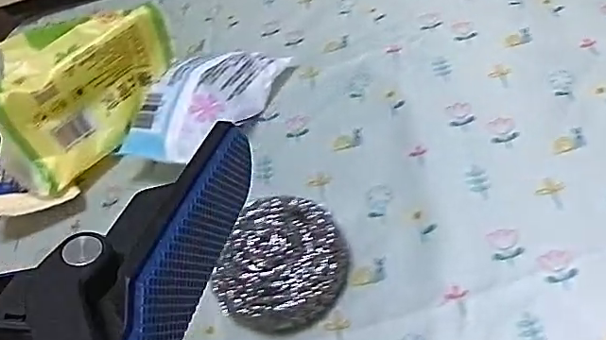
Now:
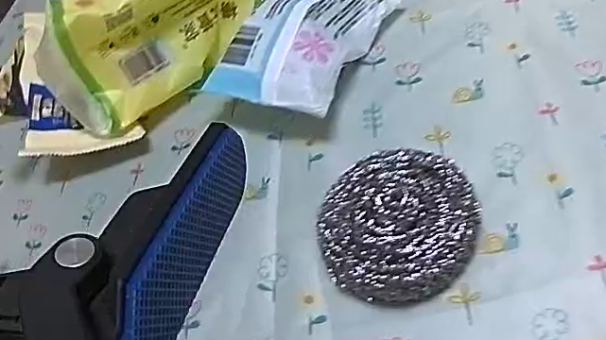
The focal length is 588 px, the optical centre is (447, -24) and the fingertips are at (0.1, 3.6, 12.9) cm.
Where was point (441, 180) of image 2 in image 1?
[307, 222]
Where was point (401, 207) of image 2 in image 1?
[269, 247]
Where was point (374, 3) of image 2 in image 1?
[266, 64]
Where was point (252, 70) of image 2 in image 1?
[157, 133]
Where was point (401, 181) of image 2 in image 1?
[271, 224]
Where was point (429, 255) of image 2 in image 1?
[294, 288]
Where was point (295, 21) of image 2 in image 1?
[190, 87]
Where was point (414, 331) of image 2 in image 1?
out of view
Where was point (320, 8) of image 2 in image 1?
[215, 72]
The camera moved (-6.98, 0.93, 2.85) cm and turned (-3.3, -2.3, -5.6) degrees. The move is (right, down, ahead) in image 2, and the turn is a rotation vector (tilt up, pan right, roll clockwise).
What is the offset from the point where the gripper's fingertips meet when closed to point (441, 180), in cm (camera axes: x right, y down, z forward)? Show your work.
Match in image 1: (307, 222)
Lens distortion: too large to triangulate
Depth by eye ≈ 26.1 cm
Right of the camera ≈ -0.2 cm
Down from the camera ≈ 9.5 cm
Offset = (right, down, depth) − fingertips = (-0.2, 9.5, 26.1) − (0.1, 3.6, 12.9) = (-0.3, 5.9, 13.2) cm
Between the fingers? no
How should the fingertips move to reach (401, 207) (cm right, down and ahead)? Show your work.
Match in image 1: (269, 247)
Lens distortion: too large to triangulate
Depth by eye ≈ 24.8 cm
Right of the camera ≈ -2.0 cm
Down from the camera ≈ 10.3 cm
Offset = (right, down, depth) − fingertips = (-2.0, 10.3, 24.8) − (0.1, 3.6, 12.9) = (-2.1, 6.7, 11.9) cm
Between the fingers? no
